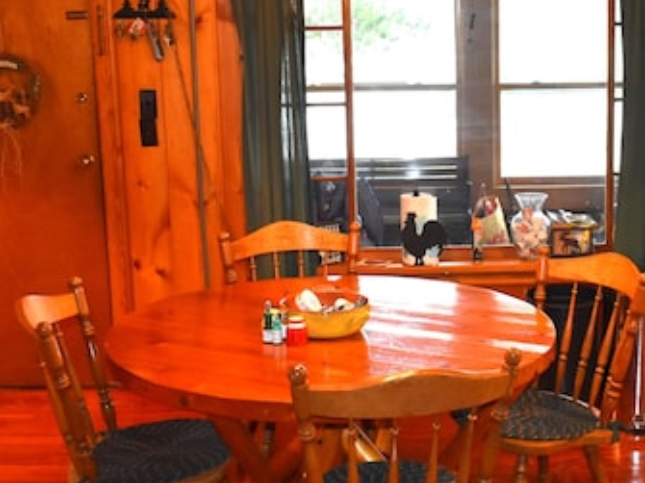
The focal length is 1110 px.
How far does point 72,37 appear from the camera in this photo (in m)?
4.64

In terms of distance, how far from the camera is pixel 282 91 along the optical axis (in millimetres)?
4391

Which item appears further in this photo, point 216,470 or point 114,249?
point 114,249

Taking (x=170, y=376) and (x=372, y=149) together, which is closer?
(x=170, y=376)

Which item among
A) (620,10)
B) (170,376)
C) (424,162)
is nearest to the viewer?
(170,376)

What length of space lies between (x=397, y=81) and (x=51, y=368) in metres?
2.81

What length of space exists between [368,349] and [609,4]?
2320 millimetres

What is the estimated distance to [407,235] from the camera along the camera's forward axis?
4539 millimetres

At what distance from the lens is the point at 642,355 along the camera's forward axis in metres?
4.08

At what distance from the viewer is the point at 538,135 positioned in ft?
17.0

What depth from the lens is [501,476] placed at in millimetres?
3775

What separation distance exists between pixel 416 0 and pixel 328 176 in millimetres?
927

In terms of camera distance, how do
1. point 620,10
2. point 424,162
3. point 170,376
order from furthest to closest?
point 424,162, point 620,10, point 170,376

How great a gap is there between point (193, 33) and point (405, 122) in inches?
45.3

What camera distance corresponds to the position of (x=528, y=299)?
422 centimetres

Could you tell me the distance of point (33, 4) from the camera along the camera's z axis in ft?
15.2

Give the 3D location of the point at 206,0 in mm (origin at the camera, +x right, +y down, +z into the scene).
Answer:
(-468, -978, 4509)

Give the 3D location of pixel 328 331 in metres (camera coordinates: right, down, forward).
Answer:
(0.02, 0.23, 2.89)

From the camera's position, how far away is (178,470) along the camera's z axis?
2853 millimetres

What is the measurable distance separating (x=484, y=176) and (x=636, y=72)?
1.02m

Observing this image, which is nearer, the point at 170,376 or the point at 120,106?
the point at 170,376

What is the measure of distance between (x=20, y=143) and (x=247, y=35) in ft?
3.70

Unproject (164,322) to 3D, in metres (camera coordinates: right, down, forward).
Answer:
(-0.44, 0.23, 3.14)
